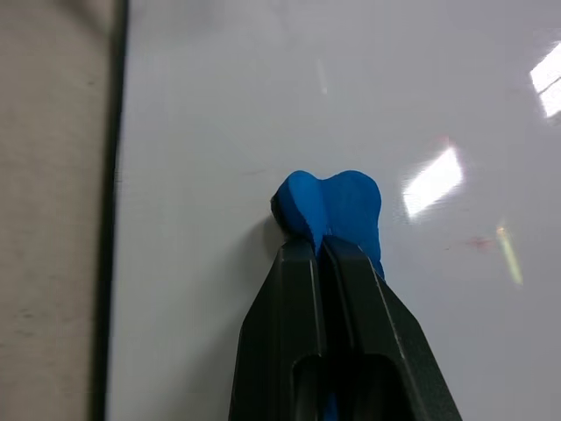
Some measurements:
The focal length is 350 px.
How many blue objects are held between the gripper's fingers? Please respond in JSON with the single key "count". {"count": 1}
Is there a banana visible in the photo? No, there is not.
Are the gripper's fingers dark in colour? Yes, the gripper's fingers are black.
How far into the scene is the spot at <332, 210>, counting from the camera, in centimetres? 10.7
